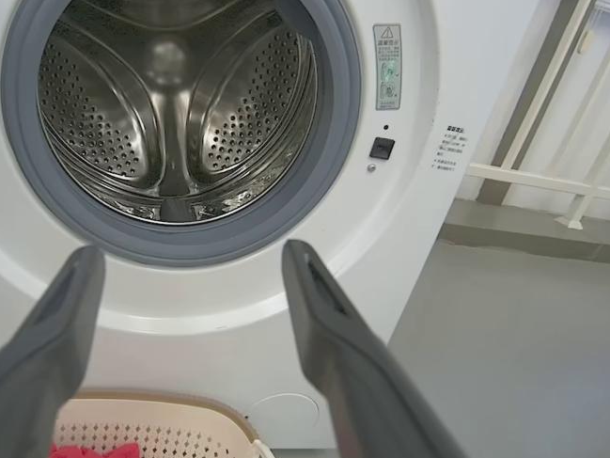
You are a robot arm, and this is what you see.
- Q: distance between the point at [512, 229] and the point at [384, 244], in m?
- My estimate is 1.106 m.
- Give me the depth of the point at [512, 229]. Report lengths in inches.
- Estimated at 59.4 in.
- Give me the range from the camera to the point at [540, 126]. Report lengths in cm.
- The point at [540, 126] sits about 143.9 cm away.
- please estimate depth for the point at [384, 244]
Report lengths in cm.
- Approximately 52.5 cm.
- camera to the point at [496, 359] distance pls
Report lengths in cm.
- Looks like 104.6 cm.
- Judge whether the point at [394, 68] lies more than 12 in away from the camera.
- Yes.
